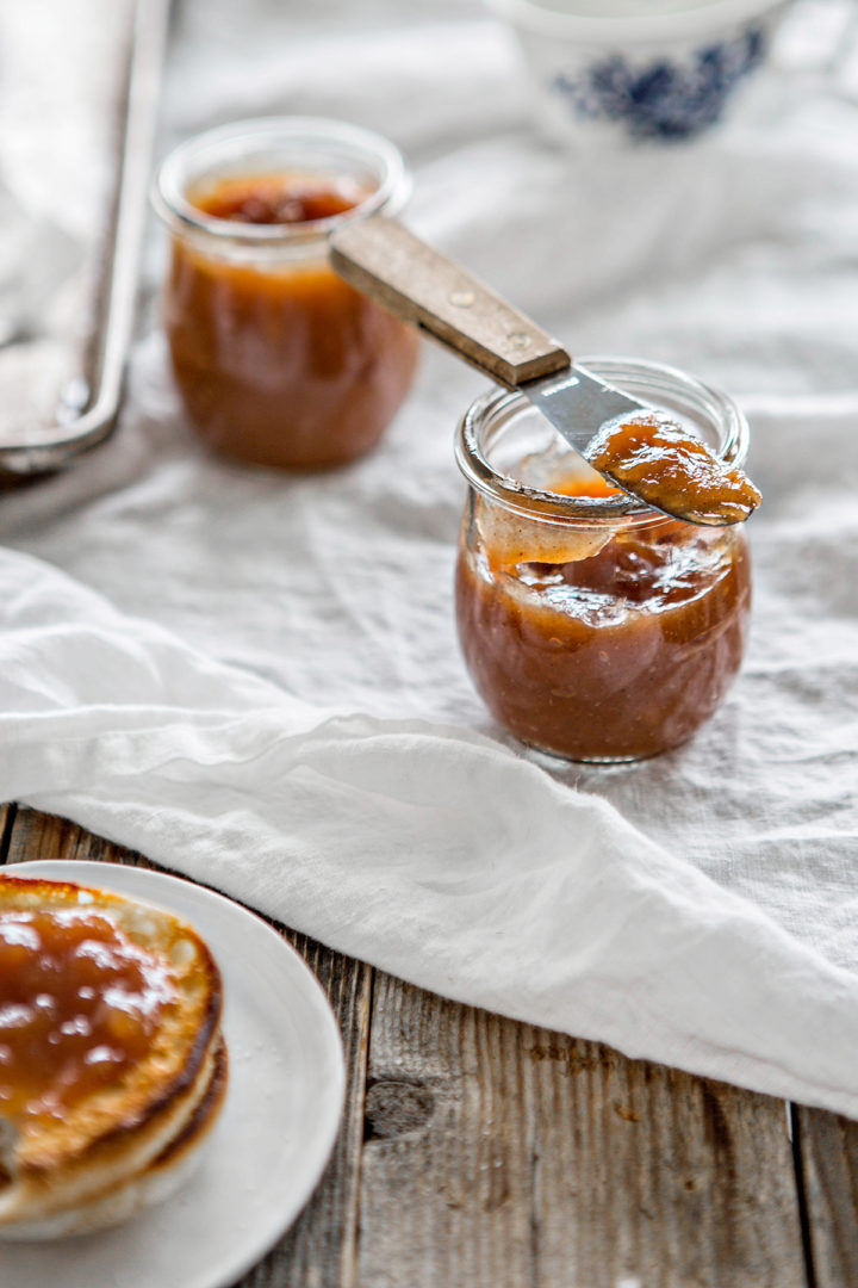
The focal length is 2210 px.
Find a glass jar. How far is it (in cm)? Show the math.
Location: (595, 582)
Edges: (583, 358), (621, 760)
Size in pixels = √((621 - 583)² + (760 - 358)²) = 404 px
Physical size ≈ 9.4 cm
Distance = focal length × physical size / size in pixels = 2210 × 9.4 / 404 = 51.4 cm
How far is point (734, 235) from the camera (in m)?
0.737
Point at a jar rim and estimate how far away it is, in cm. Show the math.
Location: (586, 503)
Edges: (464, 472), (739, 408)
Size in pixels = √((739 - 464)² + (472 - 408)²) = 282 px
Physical size ≈ 6.6 cm
Distance = focal length × physical size / size in pixels = 2210 × 6.6 / 282 = 51.7 cm
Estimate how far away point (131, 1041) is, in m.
0.433
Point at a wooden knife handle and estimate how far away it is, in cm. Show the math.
Location: (442, 301)
Edges: (337, 230), (561, 370)
Size in pixels = √((561 - 337)² + (370 - 230)²) = 264 px
Physical size ≈ 6.6 cm
Distance = focal length × physical size / size in pixels = 2210 × 6.6 / 264 = 55.2 cm
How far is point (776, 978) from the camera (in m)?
0.467
